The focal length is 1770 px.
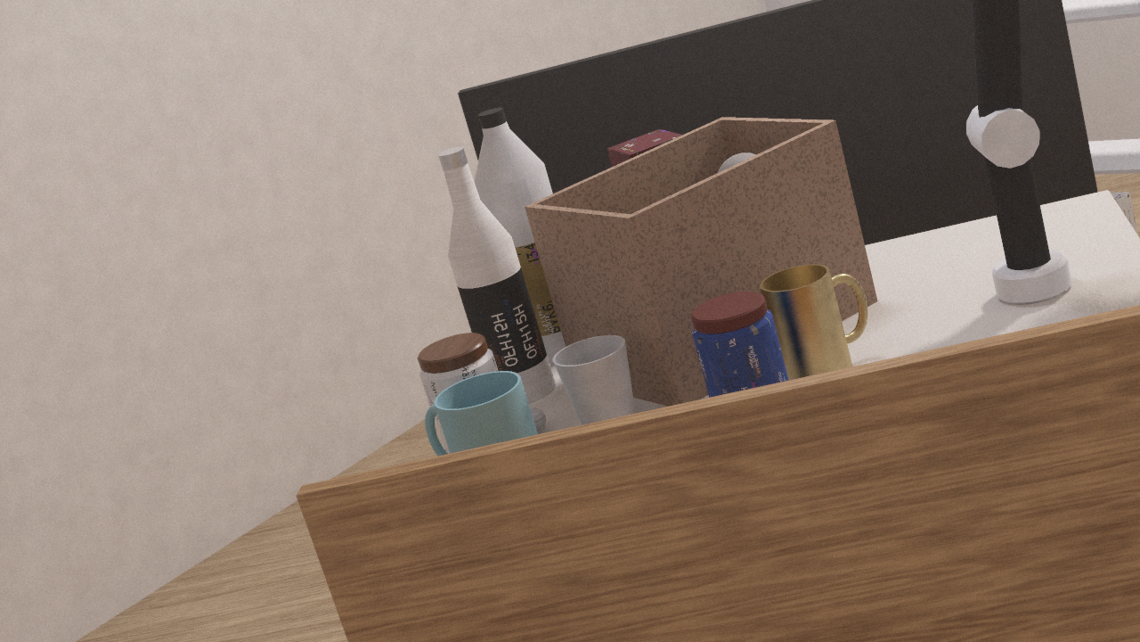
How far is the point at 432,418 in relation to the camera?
1848mm

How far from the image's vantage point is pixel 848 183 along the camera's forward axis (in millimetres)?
1998

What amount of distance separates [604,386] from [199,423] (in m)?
2.680

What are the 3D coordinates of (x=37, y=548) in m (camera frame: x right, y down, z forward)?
(-1.213, 0.519, 4.042)

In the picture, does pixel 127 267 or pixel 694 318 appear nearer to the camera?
pixel 694 318

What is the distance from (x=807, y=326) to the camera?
5.994 feet

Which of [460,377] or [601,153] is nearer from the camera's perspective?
[460,377]

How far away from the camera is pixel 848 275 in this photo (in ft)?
6.126

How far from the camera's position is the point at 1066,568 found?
145.6 centimetres

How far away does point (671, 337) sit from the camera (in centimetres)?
188.1

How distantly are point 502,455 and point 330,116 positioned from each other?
3257mm

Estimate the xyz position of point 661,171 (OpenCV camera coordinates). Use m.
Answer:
(0.107, -0.176, 2.087)

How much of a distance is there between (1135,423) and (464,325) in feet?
11.950

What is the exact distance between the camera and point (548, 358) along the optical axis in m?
2.140

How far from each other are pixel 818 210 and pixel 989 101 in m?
0.230

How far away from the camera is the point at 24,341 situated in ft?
13.145

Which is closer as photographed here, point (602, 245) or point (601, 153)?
point (602, 245)
